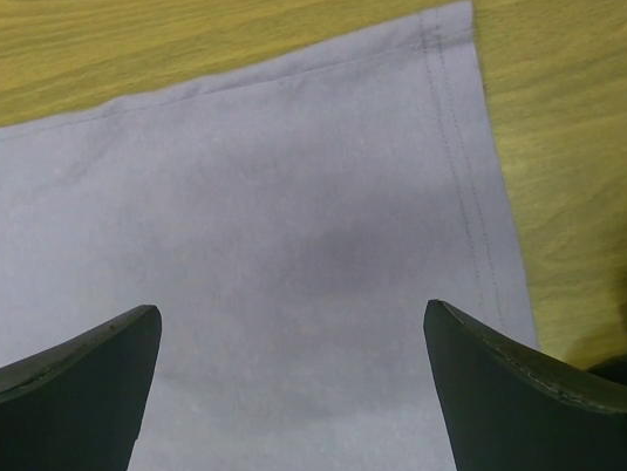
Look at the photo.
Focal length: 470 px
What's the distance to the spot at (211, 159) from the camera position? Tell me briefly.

The spot at (211, 159) has a depth from the camera of 0.220 m.

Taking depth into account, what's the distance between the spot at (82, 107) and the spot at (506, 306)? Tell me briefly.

Measured in 3D, the distance from the spot at (82, 107) to the spot at (506, 306) is 0.223 m.

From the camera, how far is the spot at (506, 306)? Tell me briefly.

Seen from the camera, the spot at (506, 306) lies at a depth of 0.212 m.

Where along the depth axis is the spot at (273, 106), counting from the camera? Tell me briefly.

The estimated depth of the spot at (273, 106) from the camera is 0.215 m.

